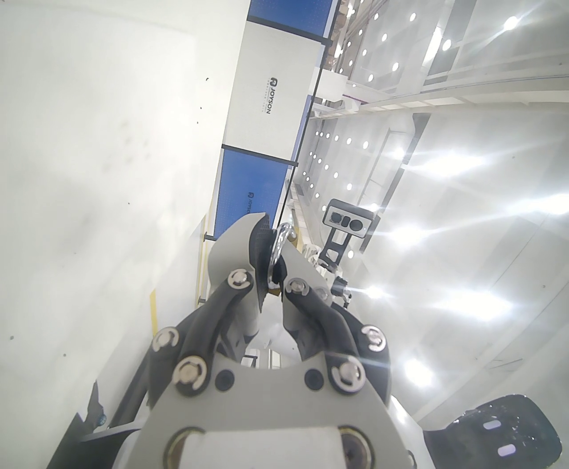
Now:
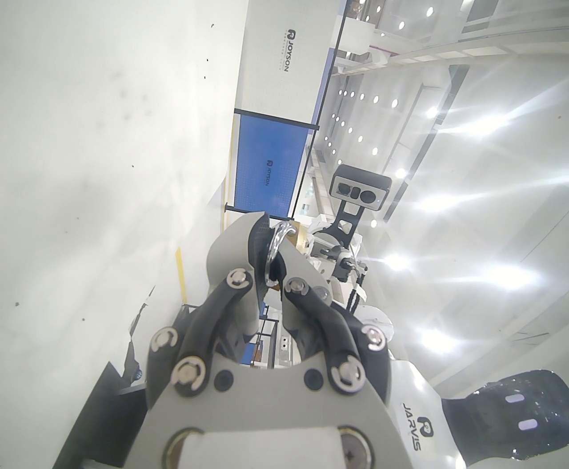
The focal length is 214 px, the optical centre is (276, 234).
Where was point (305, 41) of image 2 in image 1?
[286, 88]
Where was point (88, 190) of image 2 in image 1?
[88, 225]
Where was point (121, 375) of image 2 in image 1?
[83, 419]
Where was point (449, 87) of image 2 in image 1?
[413, 132]
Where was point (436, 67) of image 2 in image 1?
[401, 114]
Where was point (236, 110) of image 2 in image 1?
[223, 145]
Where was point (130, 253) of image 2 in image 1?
[117, 285]
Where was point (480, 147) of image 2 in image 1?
[443, 185]
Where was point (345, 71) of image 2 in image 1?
[321, 115]
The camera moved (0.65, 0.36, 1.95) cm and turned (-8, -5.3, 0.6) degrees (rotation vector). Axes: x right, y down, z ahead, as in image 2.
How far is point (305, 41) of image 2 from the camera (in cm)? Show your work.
Same point in image 1: (286, 88)
Lens distortion: too large to triangulate
Depth ≈ 206.0 cm
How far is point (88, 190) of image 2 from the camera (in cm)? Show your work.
Same point in image 1: (88, 225)
Lens distortion: too large to triangulate
Depth ≈ 14.5 cm
